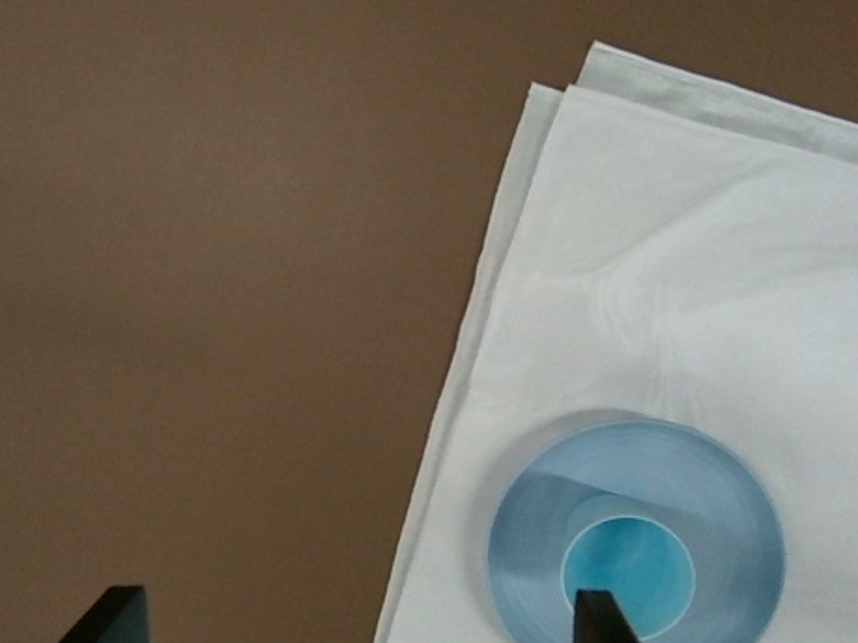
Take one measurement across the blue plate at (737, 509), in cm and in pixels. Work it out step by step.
True size: about 19.8 cm
Edges: (486, 556), (781, 545)
Size in pixels = sqrt((781 - 486)^2 + (556 - 545)^2) = 295 px
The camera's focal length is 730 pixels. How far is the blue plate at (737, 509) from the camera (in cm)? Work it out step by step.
Depth = focal length * true size / size in pixels = 730 * 19.8 / 295 = 49.0 cm
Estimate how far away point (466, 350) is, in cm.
50.6
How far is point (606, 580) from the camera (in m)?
0.500
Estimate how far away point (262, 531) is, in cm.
53.5
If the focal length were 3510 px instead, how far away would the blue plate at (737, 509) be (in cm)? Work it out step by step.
Depth = focal length * true size / size in pixels = 3510 * 19.8 / 295 = 235.6 cm
